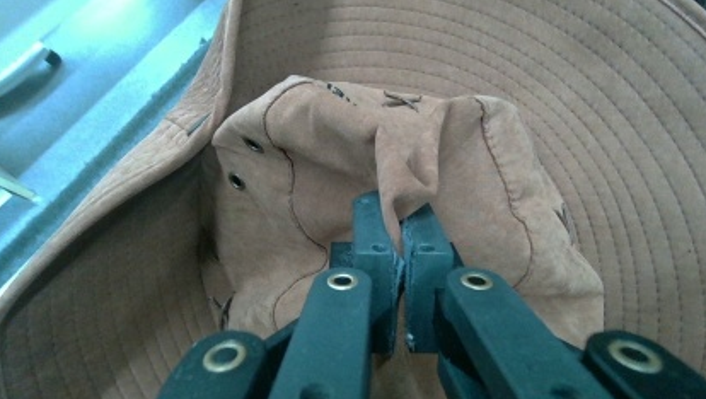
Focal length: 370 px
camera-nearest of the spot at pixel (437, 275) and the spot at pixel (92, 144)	spot at pixel (437, 275)
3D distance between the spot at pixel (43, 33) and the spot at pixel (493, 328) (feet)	4.9
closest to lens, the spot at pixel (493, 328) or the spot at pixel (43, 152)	spot at pixel (493, 328)
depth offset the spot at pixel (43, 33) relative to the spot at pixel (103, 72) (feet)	-1.2
